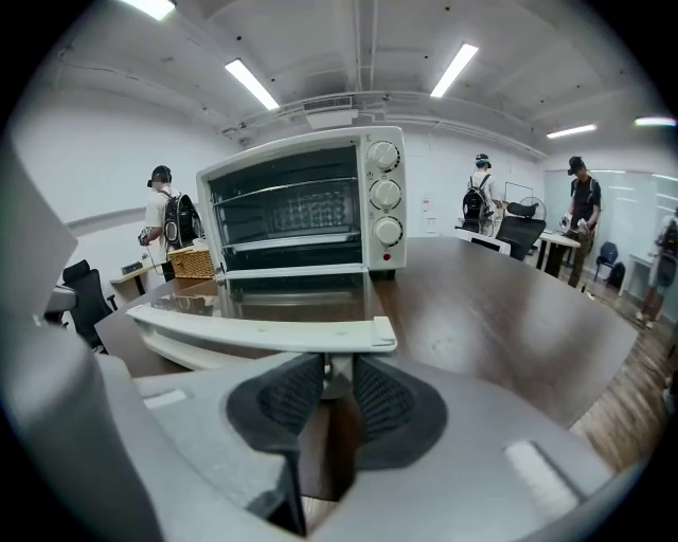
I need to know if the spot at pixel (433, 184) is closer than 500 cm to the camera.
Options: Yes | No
Yes
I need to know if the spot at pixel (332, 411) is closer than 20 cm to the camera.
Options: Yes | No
Yes
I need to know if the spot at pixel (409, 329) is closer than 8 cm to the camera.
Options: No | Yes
No
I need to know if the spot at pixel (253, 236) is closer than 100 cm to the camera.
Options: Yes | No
Yes
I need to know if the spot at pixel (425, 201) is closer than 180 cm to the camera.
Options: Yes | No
No
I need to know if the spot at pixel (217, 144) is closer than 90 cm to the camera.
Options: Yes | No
No
